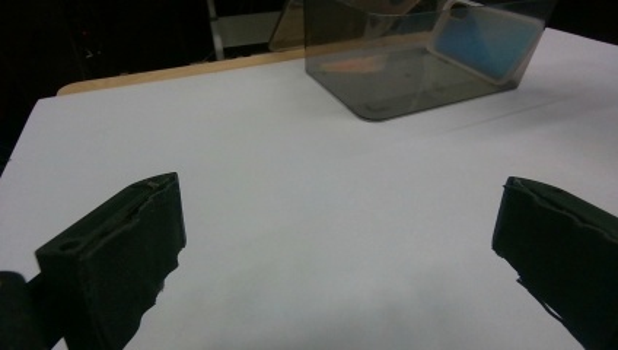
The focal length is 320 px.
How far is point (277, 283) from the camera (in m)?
0.177
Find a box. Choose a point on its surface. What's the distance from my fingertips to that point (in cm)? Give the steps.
Where the fingertips would meet: at (337, 193), depth ≈ 11.2 cm
Box: at (405, 56), depth ≈ 27.7 cm
Ahead = object depth - fingertip depth = 27.7 - 11.2 = 16.5 cm
Right of the fingertips ≈ 7.6 cm
Down from the fingertips ≈ -11.1 cm
Straight-line distance = sqrt(ahead^2 + right^2 + down^2) = sqrt(16.5^2 + 7.6^2 + (-11.1)^2) = 21.3 cm
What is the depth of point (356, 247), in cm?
19.6
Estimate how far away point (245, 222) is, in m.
0.212
